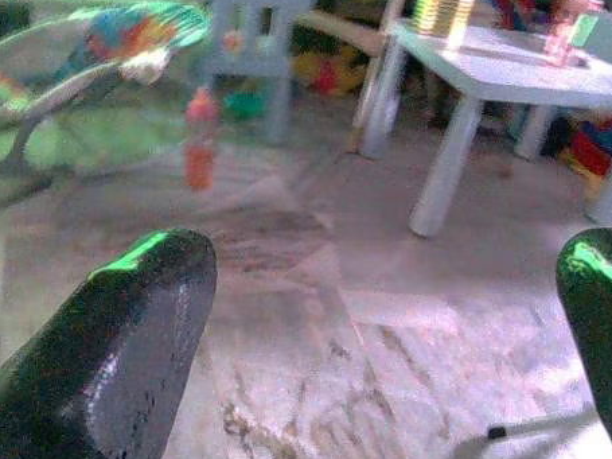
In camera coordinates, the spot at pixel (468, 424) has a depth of 1.012 metres.
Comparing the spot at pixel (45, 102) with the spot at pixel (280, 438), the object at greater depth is the spot at pixel (45, 102).
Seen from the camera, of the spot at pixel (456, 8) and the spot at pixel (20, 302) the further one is the spot at pixel (456, 8).
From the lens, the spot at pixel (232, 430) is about 0.940 metres away.
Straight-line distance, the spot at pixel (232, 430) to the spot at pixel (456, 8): 1.217 metres.
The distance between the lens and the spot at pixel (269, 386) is 1.018 metres.
